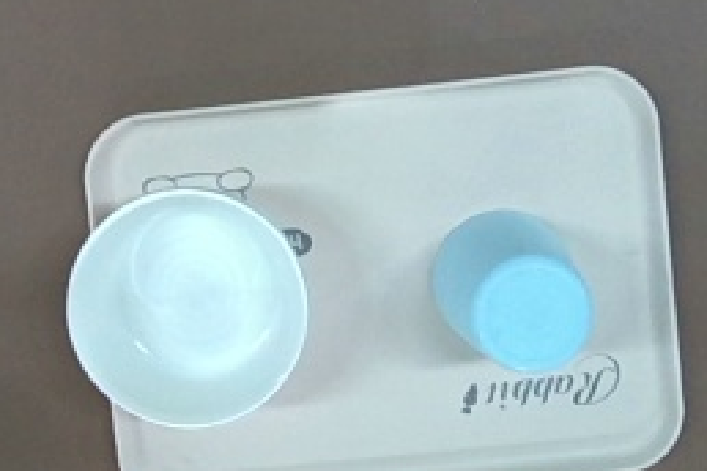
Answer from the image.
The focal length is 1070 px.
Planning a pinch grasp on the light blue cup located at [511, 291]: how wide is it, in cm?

6.5 centimetres

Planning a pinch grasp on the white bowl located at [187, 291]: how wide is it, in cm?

11.8 centimetres

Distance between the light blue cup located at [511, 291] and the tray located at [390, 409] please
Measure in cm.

12.6 centimetres

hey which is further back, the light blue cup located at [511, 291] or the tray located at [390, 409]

the tray

